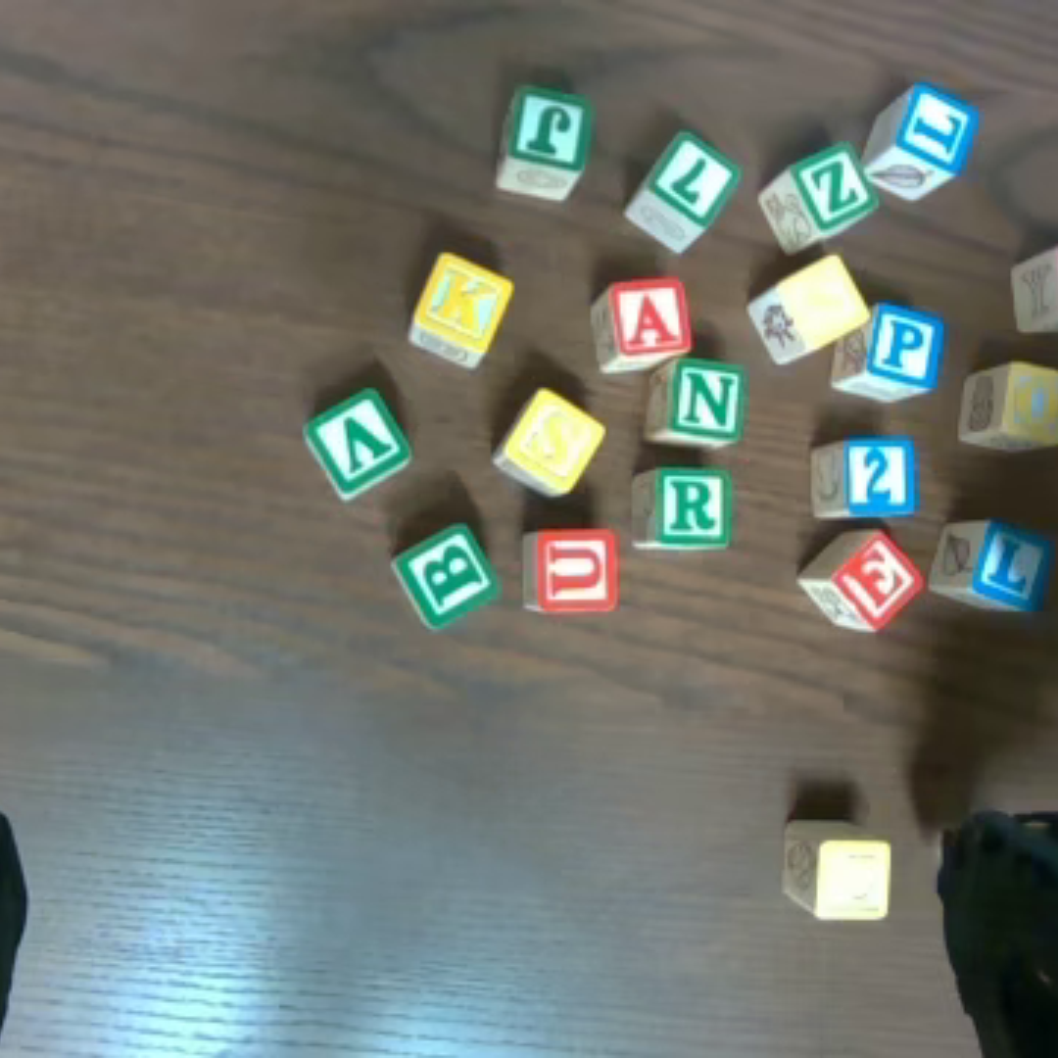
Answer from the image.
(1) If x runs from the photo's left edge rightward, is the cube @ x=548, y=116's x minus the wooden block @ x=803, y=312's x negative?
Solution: yes
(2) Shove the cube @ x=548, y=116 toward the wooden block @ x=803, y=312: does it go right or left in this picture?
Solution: right
